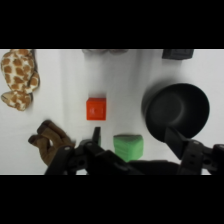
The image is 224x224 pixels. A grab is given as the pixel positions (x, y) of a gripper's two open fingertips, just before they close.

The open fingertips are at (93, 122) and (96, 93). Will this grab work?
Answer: Yes

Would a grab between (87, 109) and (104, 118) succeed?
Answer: No

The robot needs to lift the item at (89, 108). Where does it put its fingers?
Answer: [[84, 108], [109, 108]]

